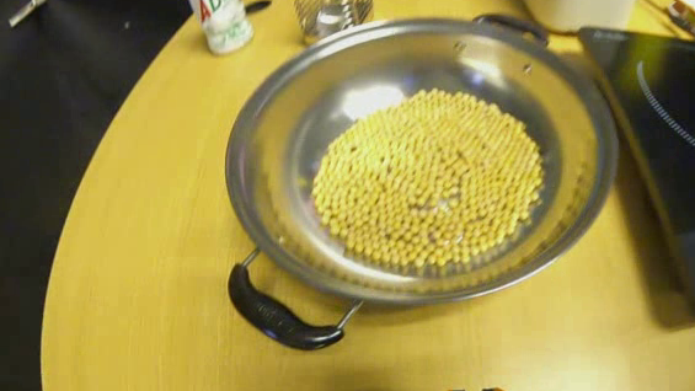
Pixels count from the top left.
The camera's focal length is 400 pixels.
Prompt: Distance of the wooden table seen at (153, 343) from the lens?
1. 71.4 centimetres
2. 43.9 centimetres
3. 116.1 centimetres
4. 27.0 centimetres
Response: 4

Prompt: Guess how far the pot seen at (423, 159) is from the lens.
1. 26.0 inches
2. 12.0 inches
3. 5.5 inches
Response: 2

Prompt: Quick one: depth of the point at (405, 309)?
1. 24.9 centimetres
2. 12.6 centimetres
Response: 1

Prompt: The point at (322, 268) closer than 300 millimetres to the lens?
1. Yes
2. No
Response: 1

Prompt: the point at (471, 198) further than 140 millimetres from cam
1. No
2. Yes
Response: 2

